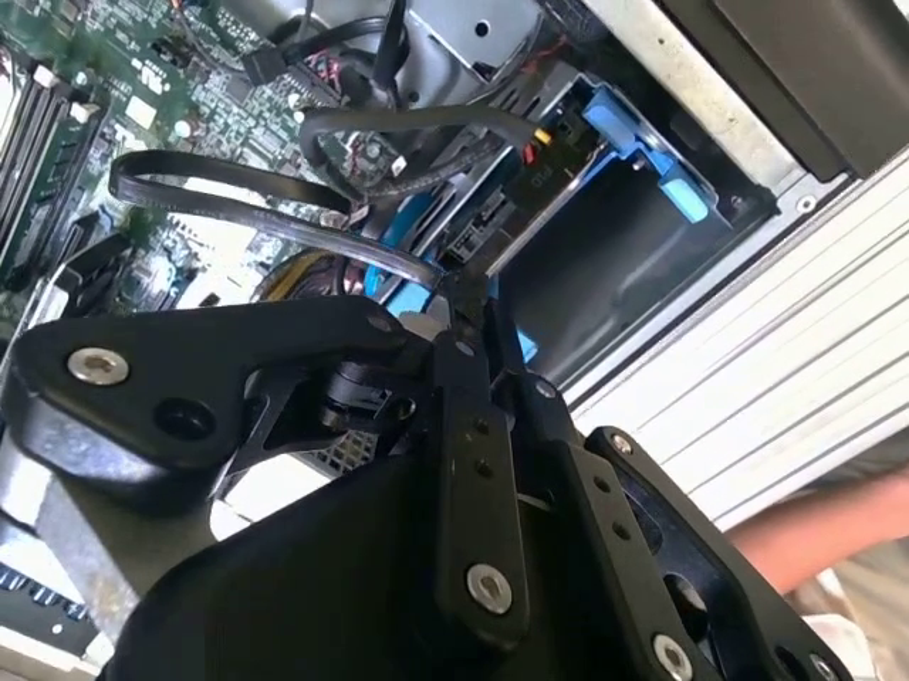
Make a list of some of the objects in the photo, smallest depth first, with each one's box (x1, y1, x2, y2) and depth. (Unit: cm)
black cable connector: [241, 47, 288, 87], 26.2 cm
green circuit board: [0, 0, 396, 277], 28.5 cm

